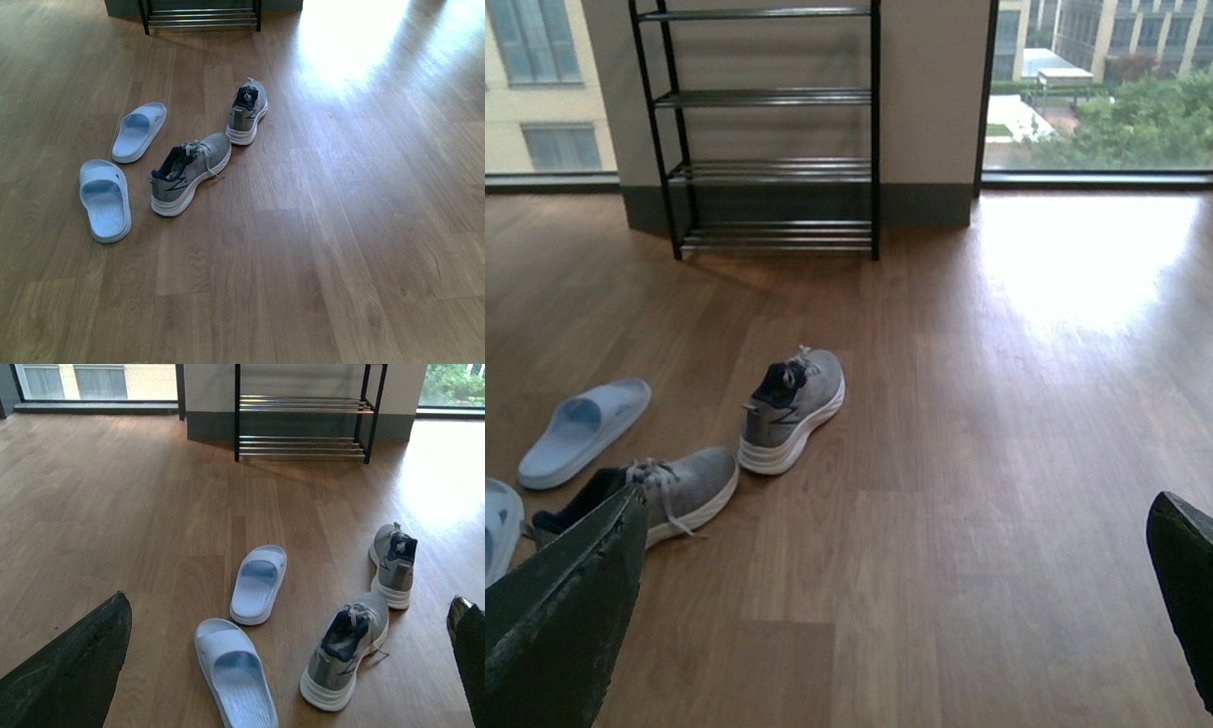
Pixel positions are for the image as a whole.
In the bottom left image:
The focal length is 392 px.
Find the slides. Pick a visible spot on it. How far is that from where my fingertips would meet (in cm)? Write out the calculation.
Where the fingertips would meet: at (285, 605), depth: about 10.2 cm
Slides: at (258, 584), depth: about 81.3 cm
Forward = object depth - fingertip depth = 81.3 - 10.2 = 71.1 cm
Right of the fingertips: about 0.7 cm
Down from the fingertips: about 10.6 cm
Total distance = sqrt(forward^2 + right^2 + down^2) = sqrt(71.1^2 + 0.7^2 + 10.6^2) = 71.9 cm
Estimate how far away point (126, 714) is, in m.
0.606
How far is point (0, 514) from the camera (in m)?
1.103
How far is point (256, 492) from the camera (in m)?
1.212
